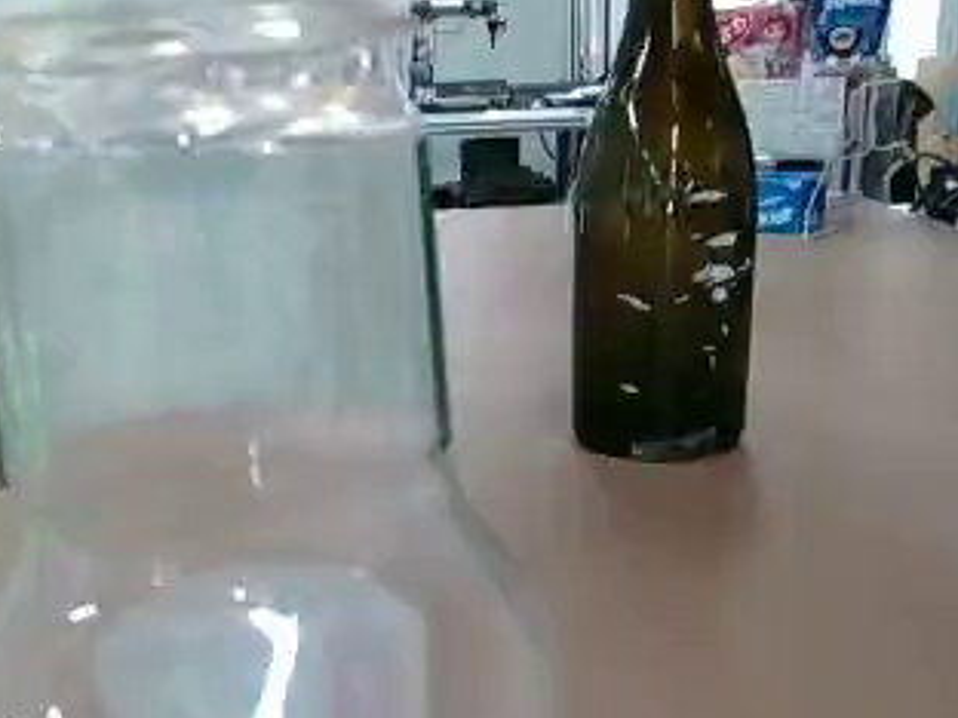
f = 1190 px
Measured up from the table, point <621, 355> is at 5.1 centimetres.
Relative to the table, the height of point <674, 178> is 13.1 centimetres.
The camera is 17.9 centimetres above the table.
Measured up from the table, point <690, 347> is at 5.5 centimetres.
